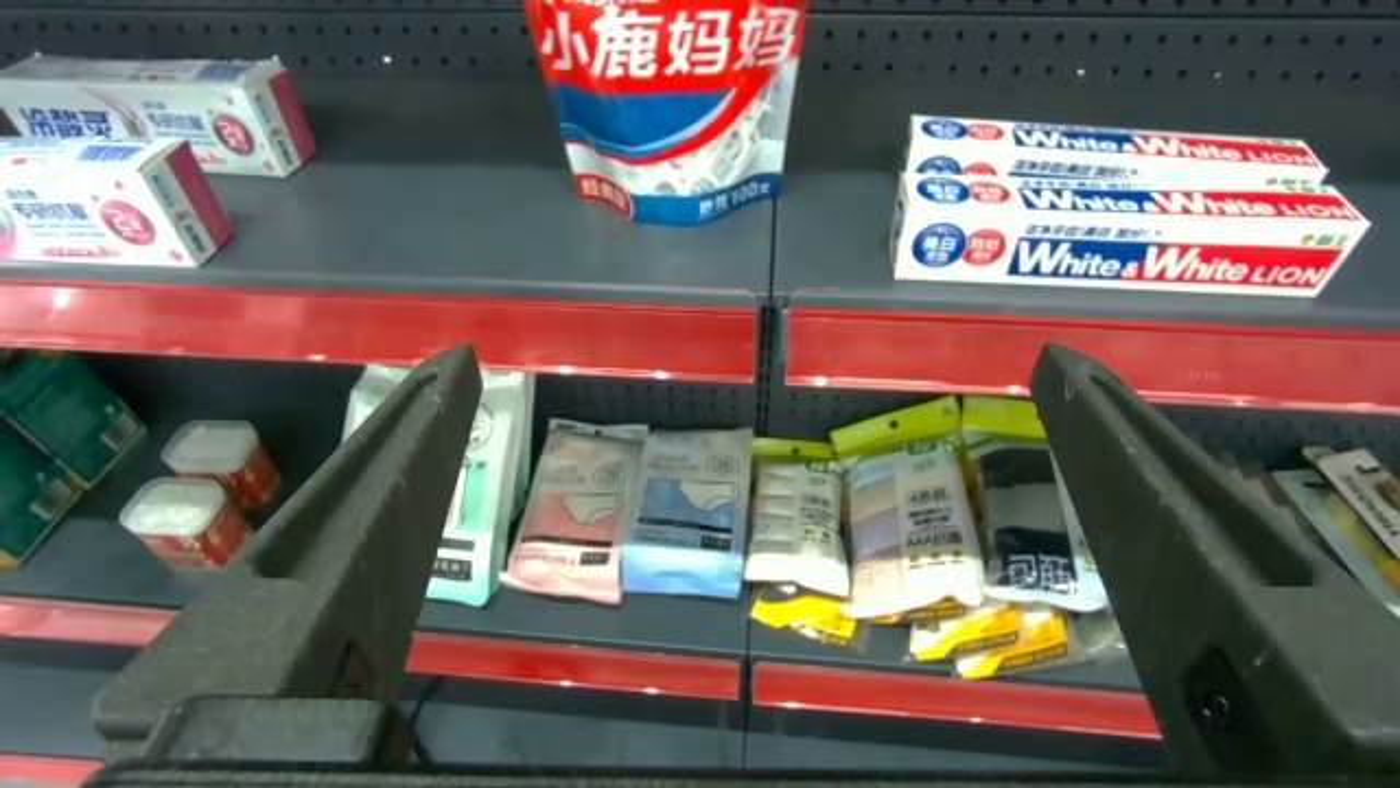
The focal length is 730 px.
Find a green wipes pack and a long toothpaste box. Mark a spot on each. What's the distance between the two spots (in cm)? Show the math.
Green wipes pack: pixel (493, 482), depth ≈ 72.3 cm
Long toothpaste box: pixel (110, 200), depth ≈ 37.7 cm
Offset in the image plane ≈ 21.5 cm
Depth offset = 72.3 - 37.7 = 34.6 cm
Total distance = √(offset in the image plane² + depth offset²) = √(21.5² + 34.6²) = 40.7 cm
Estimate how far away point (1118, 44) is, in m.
0.552
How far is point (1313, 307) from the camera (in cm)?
36.0
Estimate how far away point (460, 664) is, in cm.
71.4
